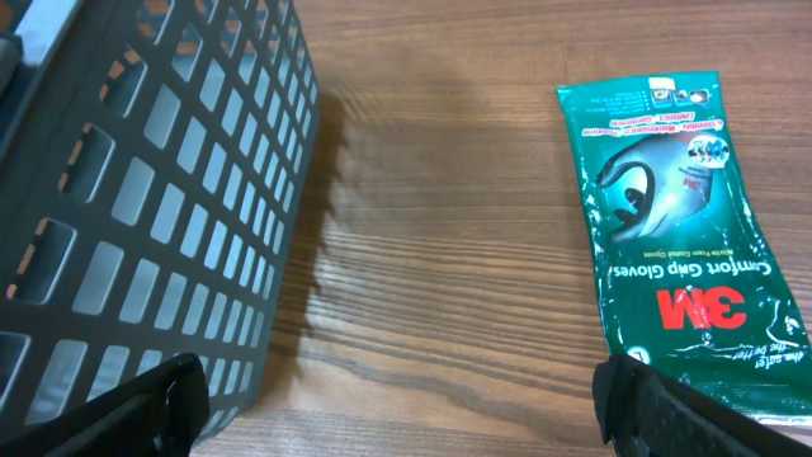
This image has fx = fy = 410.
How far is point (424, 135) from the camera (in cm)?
41.0
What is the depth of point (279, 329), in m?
0.36
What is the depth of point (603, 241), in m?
0.33
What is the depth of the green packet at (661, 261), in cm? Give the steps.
True span ≈ 13.3 cm
Endpoints: (595, 275), (765, 241)
Span in the image = √((765 − 595)² + (275 − 241)²) = 173 px
Depth = focal length × true span / span in the image = 410 × 13.3 / 173 = 31.5 cm
